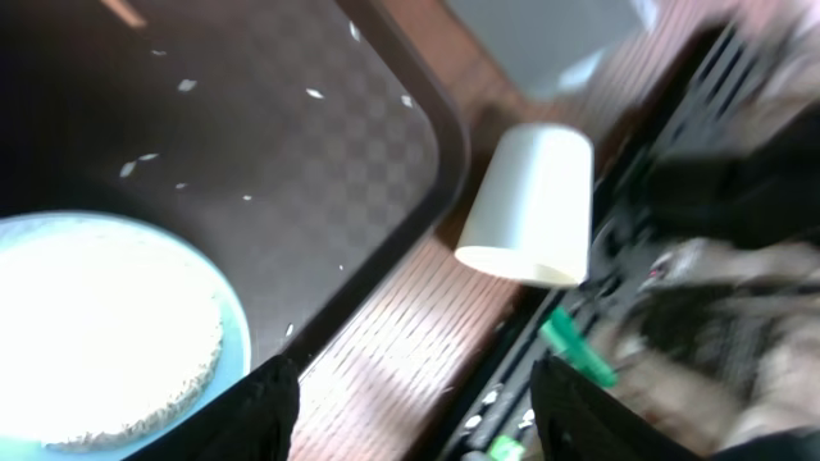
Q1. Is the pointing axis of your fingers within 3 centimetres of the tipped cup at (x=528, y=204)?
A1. no

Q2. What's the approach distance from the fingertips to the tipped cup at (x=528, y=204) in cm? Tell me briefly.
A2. Roughly 13.6 centimetres.

